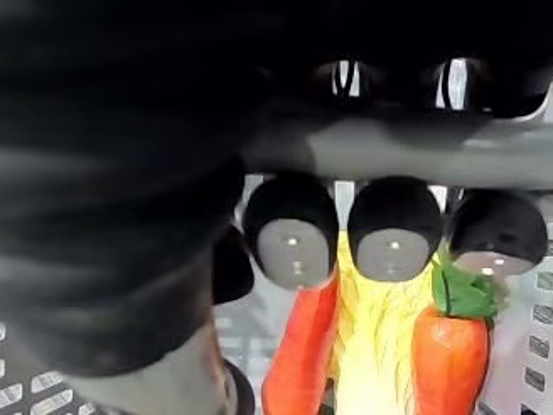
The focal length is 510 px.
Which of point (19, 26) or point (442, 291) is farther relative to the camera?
point (442, 291)

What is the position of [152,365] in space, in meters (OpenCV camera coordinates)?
(-0.018, 0.023, 0.073)

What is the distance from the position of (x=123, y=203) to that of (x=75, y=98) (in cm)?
1.2

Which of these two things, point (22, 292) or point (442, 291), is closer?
point (22, 292)

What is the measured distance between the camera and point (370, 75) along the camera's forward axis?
8.4cm

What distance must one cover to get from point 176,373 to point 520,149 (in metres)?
0.064

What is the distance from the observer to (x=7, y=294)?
61 millimetres

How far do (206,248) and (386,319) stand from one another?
25.0cm

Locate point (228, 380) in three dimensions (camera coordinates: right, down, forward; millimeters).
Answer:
(-9, 33, 93)

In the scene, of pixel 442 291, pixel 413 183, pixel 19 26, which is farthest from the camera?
pixel 442 291

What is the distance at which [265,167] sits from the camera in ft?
0.304

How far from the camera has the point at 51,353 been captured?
6.9 cm

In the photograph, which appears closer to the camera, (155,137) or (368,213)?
(155,137)

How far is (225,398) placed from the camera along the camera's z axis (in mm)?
92

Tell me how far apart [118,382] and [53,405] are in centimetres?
23.7

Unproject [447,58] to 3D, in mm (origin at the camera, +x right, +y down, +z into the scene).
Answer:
(26, -22, 80)

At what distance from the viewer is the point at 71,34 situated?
0.048 m

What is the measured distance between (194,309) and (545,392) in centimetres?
17.3

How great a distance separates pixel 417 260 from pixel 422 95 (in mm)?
29

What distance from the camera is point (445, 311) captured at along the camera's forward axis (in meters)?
0.260

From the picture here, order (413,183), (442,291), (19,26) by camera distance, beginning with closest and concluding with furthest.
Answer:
(19,26)
(413,183)
(442,291)

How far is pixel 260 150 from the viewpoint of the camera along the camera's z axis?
9.0 cm

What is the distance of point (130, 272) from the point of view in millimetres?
62
